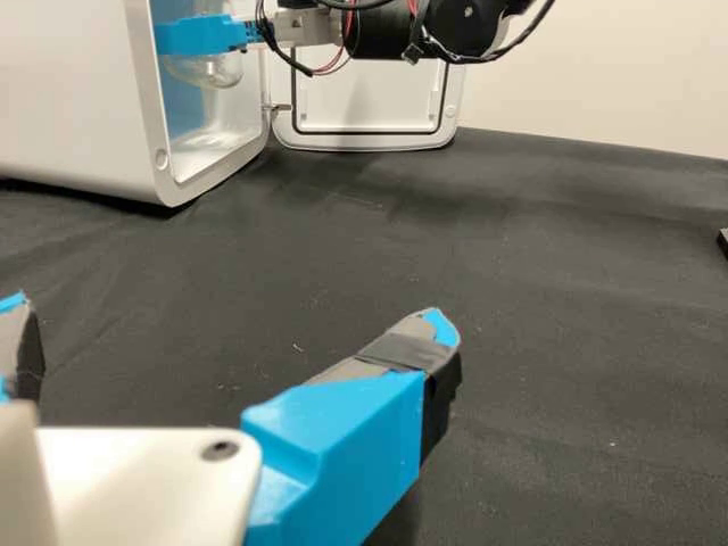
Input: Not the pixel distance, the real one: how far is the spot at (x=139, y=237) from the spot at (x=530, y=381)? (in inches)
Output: 12.8 inches
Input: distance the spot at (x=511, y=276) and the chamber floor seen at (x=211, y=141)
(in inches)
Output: 14.6 inches
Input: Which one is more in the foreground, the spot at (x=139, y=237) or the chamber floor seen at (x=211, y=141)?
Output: The spot at (x=139, y=237)
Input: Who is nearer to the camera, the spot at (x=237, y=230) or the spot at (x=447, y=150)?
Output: The spot at (x=237, y=230)
